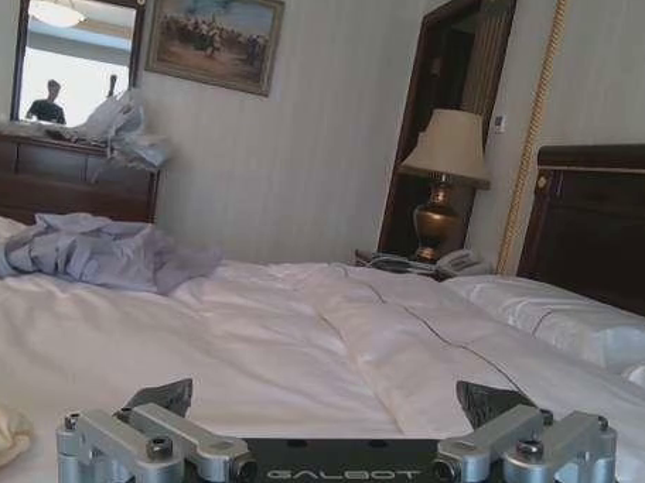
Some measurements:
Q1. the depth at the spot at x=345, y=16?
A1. 12.3 ft

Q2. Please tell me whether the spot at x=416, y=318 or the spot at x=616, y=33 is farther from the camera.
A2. the spot at x=616, y=33

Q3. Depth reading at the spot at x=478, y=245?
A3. 9.0 ft

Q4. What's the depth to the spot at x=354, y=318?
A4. 3.7 ft

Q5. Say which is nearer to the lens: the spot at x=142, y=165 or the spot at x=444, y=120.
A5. the spot at x=444, y=120

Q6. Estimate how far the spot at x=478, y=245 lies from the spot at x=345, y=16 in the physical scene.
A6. 6.4 ft

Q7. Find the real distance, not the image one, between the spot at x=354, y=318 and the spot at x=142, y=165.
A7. 7.6 ft

